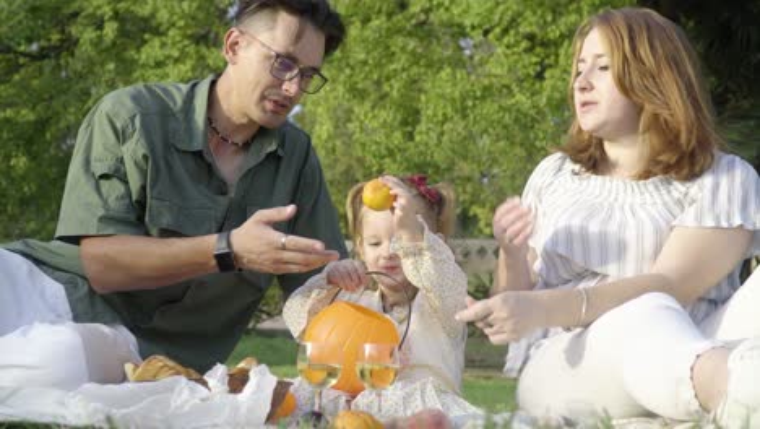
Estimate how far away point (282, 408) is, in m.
4.53
